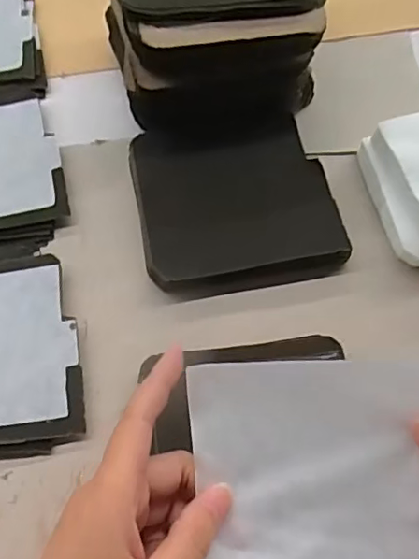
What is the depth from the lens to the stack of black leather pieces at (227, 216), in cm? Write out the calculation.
Opposite edges: (138, 212), (340, 212)
True span across the line of sight ≈ 14.8 cm
Span in pixels = 340 - 138 = 202 px
Focal length ≈ 560 px
Depth = focal length × true span / span in pixels = 560 × 14.8 / 202 = 41.0 cm
